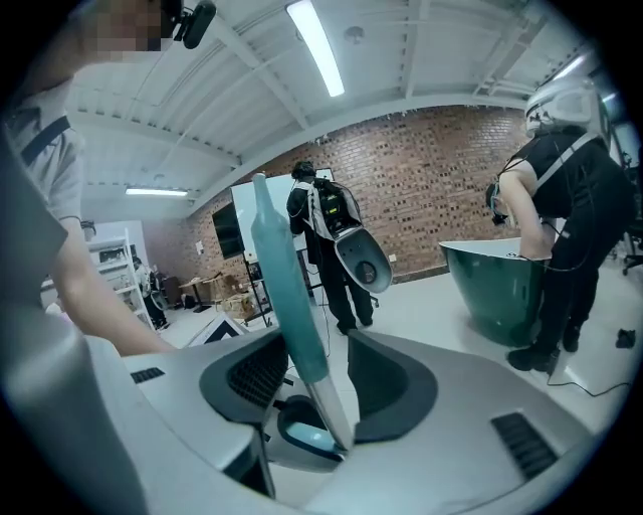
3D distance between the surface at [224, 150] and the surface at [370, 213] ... 2.64 meters
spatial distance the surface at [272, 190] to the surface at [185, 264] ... 4.07 meters
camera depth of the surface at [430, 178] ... 1.61 meters
